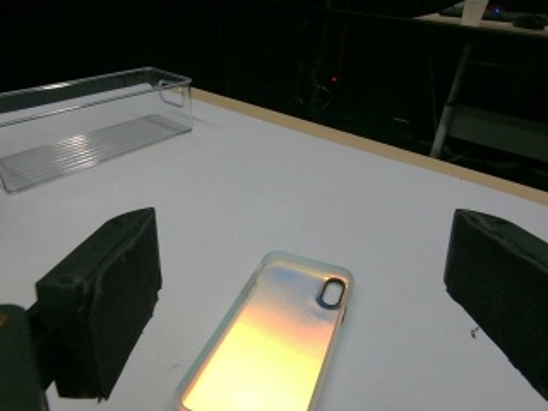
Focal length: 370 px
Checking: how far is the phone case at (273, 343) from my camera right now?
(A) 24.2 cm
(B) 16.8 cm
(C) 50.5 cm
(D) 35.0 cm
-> A
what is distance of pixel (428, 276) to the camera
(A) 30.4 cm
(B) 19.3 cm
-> A
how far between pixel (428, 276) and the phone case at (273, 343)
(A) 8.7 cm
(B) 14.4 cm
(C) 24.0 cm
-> B
